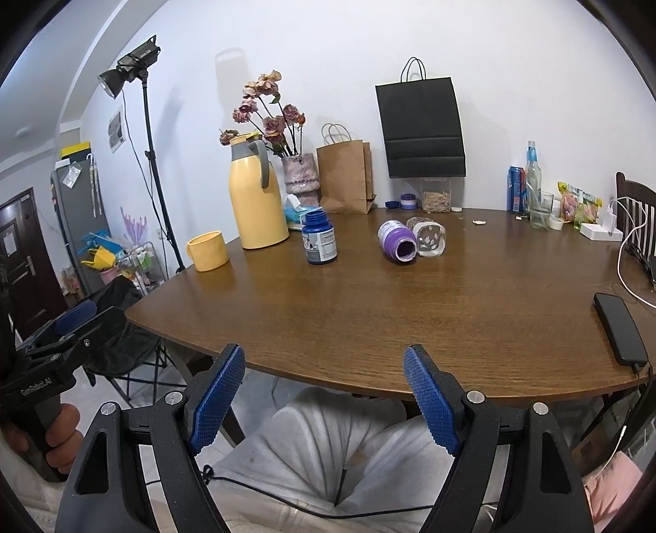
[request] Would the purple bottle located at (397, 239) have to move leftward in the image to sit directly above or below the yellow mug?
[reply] yes
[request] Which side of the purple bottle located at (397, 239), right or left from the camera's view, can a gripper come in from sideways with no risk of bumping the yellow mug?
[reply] right
